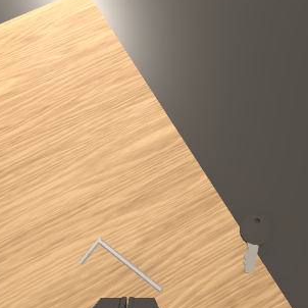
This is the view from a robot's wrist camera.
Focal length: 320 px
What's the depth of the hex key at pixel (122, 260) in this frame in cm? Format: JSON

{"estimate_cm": 22.1}

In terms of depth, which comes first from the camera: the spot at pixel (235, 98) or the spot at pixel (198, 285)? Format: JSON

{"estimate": "spot at pixel (198, 285)"}

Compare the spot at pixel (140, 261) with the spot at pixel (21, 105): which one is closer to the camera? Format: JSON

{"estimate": "spot at pixel (140, 261)"}

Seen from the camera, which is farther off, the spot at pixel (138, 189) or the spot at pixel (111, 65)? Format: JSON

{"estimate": "spot at pixel (111, 65)"}

